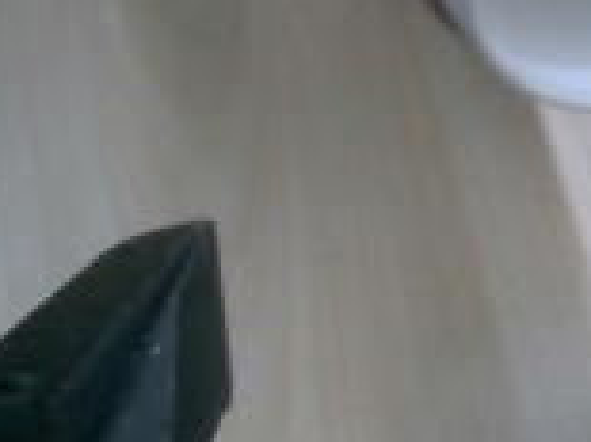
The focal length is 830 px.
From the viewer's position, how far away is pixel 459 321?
0.510 ft

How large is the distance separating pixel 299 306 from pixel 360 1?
0.071 m

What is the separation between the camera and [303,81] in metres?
0.179

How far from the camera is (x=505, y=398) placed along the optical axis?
0.149 m

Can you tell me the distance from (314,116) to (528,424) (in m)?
0.076

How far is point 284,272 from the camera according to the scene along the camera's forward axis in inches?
6.42

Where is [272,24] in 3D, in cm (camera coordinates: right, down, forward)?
(-0.4, -4.3, 18.5)

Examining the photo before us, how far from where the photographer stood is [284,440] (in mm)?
151

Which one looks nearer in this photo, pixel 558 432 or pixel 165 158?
pixel 558 432

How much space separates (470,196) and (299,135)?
3.8 cm

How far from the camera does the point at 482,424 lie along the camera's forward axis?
147 mm

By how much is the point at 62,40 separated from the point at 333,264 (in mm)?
78

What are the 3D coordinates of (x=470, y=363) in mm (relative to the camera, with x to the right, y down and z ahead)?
(33, 27, 152)

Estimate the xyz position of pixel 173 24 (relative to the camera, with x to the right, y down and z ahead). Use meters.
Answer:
(-0.025, -0.043, 0.188)

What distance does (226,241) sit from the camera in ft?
0.547

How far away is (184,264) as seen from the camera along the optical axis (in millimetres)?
84

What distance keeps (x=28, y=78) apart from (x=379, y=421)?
4.01 inches

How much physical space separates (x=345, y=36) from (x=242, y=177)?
0.129 feet

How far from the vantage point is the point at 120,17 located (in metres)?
0.190
